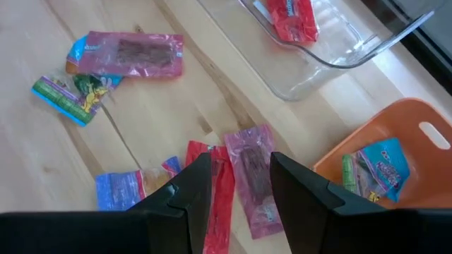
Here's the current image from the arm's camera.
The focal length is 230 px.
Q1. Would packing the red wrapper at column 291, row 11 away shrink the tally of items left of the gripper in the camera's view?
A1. no

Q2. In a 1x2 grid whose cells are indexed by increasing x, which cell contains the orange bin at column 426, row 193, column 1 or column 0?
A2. column 1

